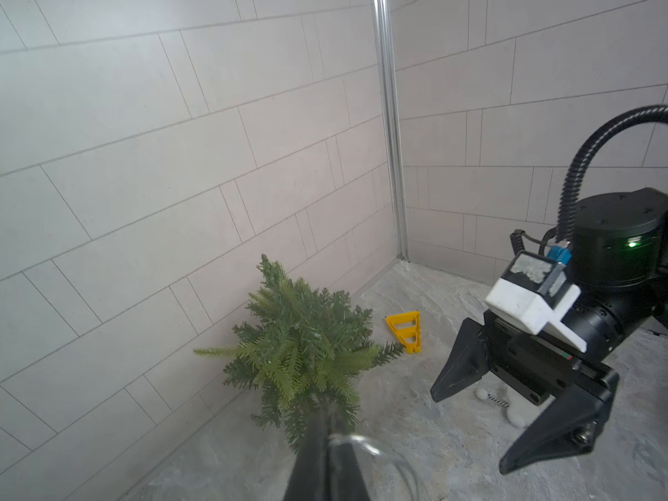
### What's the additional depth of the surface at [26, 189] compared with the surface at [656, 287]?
17.2cm

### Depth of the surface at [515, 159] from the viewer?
70.2cm

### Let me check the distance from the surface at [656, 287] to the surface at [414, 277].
68.1cm

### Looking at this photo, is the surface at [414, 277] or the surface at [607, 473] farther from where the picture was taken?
The surface at [414, 277]

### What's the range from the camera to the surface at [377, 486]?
47.1cm

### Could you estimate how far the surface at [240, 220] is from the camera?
63.4cm

